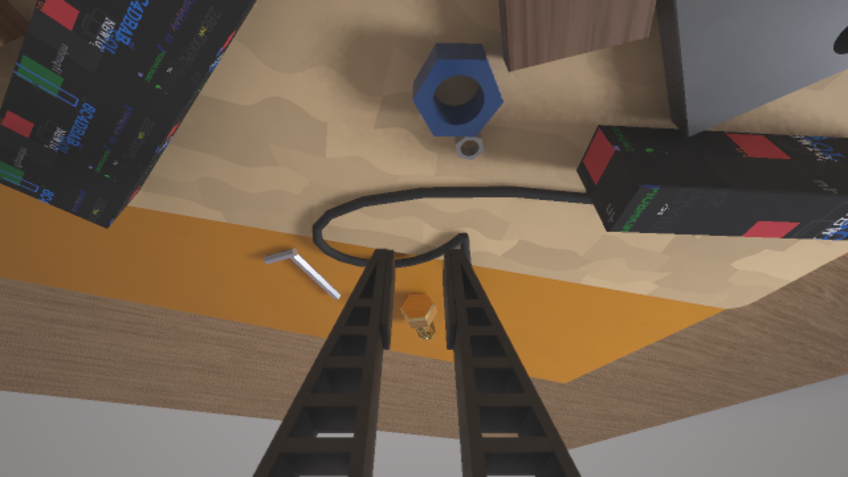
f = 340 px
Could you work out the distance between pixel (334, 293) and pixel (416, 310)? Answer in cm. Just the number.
6.6
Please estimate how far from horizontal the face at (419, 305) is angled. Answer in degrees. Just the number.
90
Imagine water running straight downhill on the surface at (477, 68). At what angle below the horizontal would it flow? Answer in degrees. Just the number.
0
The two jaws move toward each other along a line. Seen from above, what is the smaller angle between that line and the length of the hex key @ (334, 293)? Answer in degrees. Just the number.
68
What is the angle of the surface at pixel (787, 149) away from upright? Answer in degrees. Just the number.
0
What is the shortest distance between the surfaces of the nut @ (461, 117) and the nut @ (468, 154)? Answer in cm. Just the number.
0.5
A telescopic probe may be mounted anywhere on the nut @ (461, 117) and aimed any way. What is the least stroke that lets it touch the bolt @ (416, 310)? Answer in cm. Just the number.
15.1
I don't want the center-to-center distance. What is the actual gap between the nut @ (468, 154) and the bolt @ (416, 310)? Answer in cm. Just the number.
13.2
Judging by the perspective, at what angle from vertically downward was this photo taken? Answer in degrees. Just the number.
48
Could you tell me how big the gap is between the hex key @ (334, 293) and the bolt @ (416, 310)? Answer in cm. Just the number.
4.8
